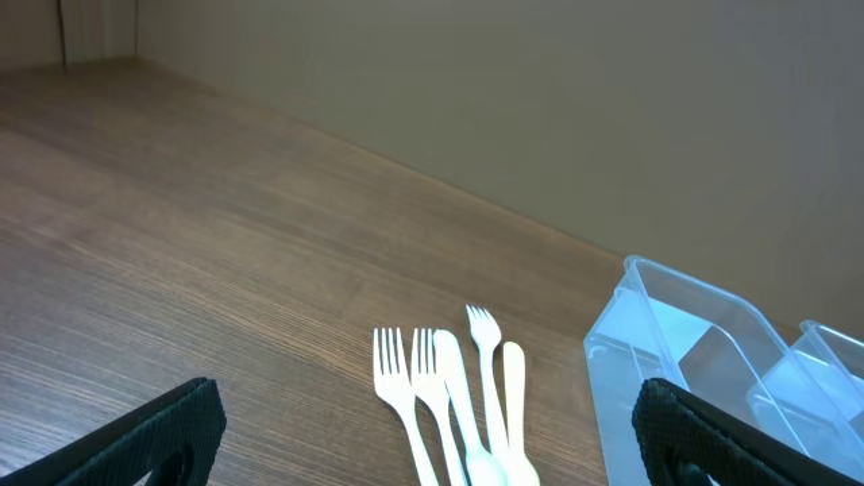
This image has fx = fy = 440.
Estimate the left/right move needed to align the gripper with the white fork seen at (x=394, y=390).
A. left 2.6cm B. right 2.6cm
A

Is the white utensil handle seen at (x=515, y=355) still farther away than 9cm along the line the tool tip is pointing?
A. No B. Yes
B

Can you confirm the white utensil handle seen at (x=515, y=355) lies to the right of the end effector?
A. Yes B. No
A

In gripper-forward terms, how far away is the white fork seen at (x=394, y=390) from the tips?
A. 15.7cm B. 66.5cm C. 32.3cm
A

